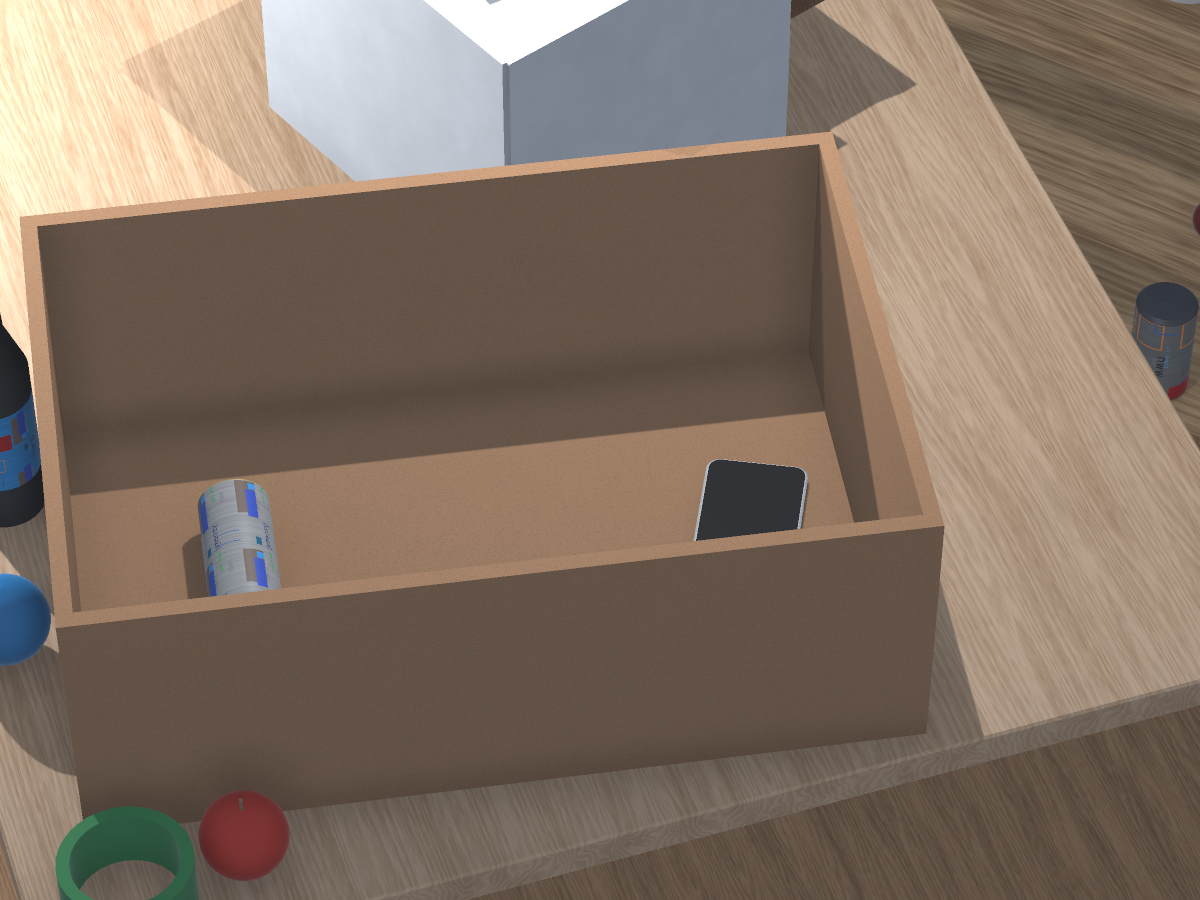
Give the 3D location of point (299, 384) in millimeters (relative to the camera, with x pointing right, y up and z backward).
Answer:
(-229, 50, -3230)

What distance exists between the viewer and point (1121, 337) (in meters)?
3.304

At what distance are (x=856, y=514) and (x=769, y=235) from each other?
0.730 feet

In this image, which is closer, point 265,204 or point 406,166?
point 265,204

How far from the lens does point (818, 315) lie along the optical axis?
322.3cm

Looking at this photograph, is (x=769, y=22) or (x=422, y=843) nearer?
(x=422, y=843)

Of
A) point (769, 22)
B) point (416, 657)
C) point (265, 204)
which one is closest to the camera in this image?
point (416, 657)

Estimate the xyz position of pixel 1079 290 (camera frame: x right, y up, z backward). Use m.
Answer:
(0.377, 0.126, -3.340)

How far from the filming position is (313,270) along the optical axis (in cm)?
314.6

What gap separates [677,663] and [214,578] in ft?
1.195

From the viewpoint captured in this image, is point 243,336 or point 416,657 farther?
point 243,336

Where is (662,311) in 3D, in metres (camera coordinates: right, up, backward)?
(0.048, 0.106, -3.234)

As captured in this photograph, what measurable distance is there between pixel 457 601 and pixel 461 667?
68 mm

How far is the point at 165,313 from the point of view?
124.19 inches

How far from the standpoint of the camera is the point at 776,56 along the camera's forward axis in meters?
3.353

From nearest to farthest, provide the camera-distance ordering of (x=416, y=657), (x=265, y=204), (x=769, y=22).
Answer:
(x=416, y=657), (x=265, y=204), (x=769, y=22)

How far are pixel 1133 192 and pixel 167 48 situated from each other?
128.7cm

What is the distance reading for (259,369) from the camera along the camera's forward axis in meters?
3.212

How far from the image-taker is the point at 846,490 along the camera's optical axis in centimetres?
318.4

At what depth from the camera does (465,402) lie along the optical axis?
3.252 metres

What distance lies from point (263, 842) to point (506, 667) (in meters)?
0.205

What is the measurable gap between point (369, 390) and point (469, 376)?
0.077m

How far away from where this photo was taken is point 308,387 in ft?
10.610
